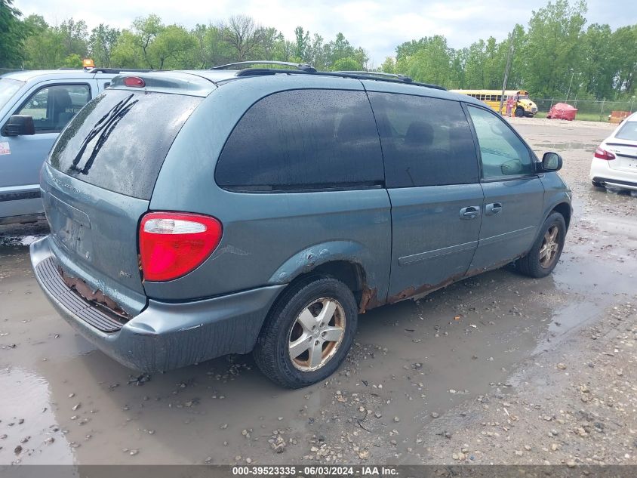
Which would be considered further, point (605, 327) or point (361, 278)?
point (605, 327)

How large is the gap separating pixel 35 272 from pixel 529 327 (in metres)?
3.90

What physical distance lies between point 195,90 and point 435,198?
73.5 inches

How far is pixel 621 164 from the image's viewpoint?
947 centimetres

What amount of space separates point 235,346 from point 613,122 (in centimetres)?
5012

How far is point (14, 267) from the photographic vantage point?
500 centimetres

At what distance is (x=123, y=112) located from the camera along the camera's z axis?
2.90m

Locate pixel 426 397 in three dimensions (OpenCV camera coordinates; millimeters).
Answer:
(695, 1024, 3087)

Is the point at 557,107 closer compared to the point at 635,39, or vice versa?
the point at 557,107

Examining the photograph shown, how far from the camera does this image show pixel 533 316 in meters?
4.33

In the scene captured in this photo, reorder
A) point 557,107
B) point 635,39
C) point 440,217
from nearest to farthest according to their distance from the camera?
point 440,217 → point 557,107 → point 635,39

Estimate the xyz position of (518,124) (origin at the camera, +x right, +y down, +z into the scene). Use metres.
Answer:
(13.98, -7.98, 33.46)

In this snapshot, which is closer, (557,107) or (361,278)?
(361,278)

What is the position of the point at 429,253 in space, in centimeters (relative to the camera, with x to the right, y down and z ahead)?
(85, 11, 363)

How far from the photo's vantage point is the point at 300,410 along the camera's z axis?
2902mm

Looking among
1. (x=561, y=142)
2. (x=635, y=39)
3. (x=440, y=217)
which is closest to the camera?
(x=440, y=217)

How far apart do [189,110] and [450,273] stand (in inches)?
97.2

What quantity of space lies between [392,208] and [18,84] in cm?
483

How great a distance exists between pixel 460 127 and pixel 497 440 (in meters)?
2.37

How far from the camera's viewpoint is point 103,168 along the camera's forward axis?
272cm

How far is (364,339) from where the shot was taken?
3.78 m

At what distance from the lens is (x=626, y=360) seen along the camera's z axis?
11.9 ft

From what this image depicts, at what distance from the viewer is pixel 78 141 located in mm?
3099
